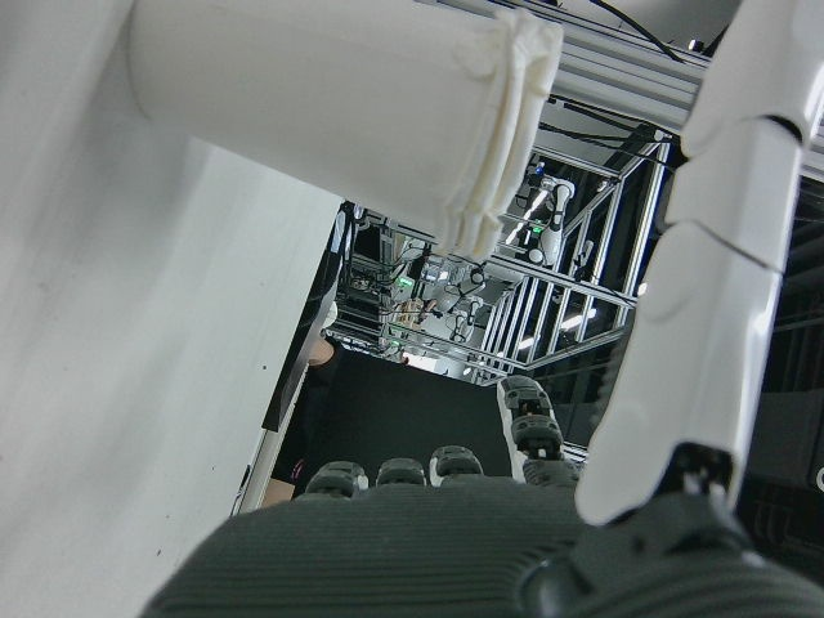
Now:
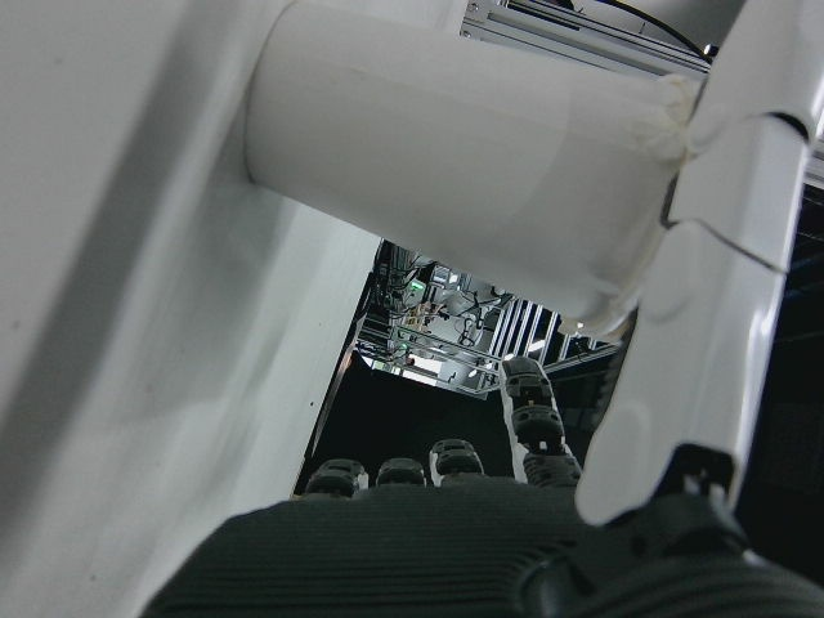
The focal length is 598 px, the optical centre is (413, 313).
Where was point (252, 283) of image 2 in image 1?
[162, 218]
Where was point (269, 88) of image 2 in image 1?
[145, 23]
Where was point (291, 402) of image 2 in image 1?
[236, 358]
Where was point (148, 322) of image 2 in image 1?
[35, 224]
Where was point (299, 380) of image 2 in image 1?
[243, 338]
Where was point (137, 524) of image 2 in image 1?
[46, 425]
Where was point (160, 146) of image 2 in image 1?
[29, 60]
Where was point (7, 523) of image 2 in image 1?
out of view
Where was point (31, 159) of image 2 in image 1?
out of view
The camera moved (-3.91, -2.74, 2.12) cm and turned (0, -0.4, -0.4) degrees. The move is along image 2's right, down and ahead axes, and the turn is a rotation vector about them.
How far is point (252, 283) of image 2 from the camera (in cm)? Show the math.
Match in image 1: (162, 218)
Lens distortion: small
With the camera's turn undone = (162, 218) rotated by (0, 0.4, 0.4) degrees = (168, 217)
Parallax in x = 168 - 252 = -84 px
Pixels from centre = 168 - 413 = -245 px
Depth = (focal length * move right - pixels from centre * move ahead) / parallax = (598 * (-3.91) - (-245) * 2.12) / (-84) = (-2338.18 - (-519.4)) / (-84) = -1818.78 / (-84) = 21.7 cm
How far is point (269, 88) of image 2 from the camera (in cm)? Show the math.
Match in image 1: (145, 23)
Lens distortion: small
With the camera's turn undone = (145, 23) rotated by (0, 0.4, 0.4) degrees = (152, 22)
Parallax in x = 152 - 269 = -117 px
Pixels from centre = 152 - 413 = -261 px
Depth = (focal length * move right - pixels from centre * move ahead) / parallax = (598 * (-3.91) - (-261) * 2.12) / (-117) = (-2338.18 - (-553.32)) / (-117) = -1784.86 / (-117) = 15.3 cm
